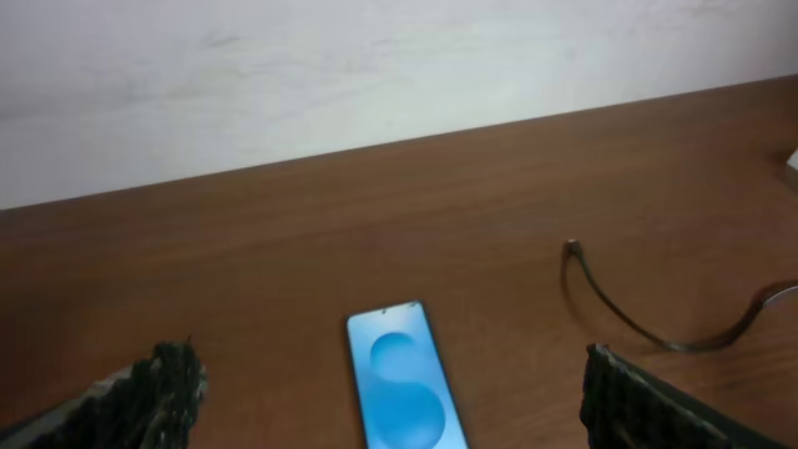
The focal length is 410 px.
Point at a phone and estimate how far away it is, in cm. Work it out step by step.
Location: (412, 422)
Opposite edges: (359, 392), (443, 374)
Span in pixels = √((443 - 359)² + (392 - 374)²) = 86 px
True span ≈ 7.3 cm
Depth = focal length × true span / span in pixels = 410 × 7.3 / 86 = 34.8 cm
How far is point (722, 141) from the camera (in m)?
0.57
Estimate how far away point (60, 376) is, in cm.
36.0
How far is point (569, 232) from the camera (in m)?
0.46
